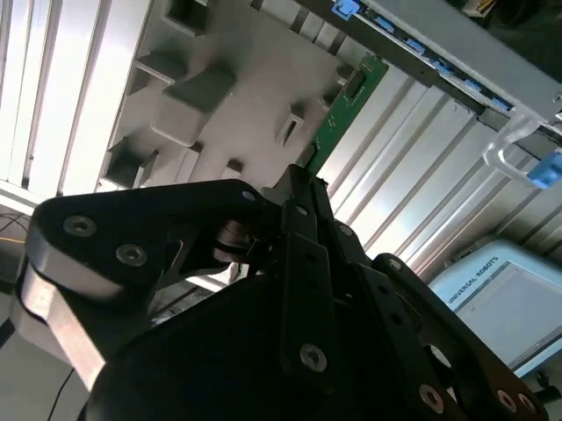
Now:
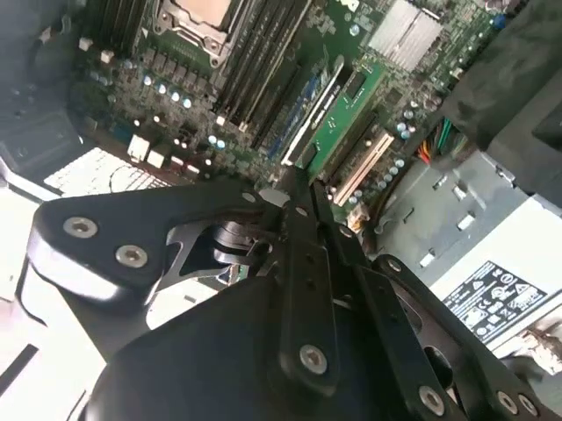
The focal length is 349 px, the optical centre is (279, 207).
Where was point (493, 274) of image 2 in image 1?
out of view
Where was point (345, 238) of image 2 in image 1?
on the gripper
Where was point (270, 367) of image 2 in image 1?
on the gripper
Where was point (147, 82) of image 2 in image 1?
out of view
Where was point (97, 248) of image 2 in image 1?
on the gripper
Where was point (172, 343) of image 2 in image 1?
on the gripper
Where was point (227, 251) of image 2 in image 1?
moved
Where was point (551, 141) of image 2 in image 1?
out of view
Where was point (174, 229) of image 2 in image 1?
on the gripper
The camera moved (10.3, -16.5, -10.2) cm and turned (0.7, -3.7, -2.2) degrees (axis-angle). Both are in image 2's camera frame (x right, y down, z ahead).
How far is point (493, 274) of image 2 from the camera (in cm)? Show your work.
In image 1: out of view, so can't triangulate
Estimated depth ~ 21.9 cm
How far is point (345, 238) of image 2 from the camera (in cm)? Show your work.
In image 1: it moves with the camera, so can't triangulate
Estimated depth ~ 12.8 cm
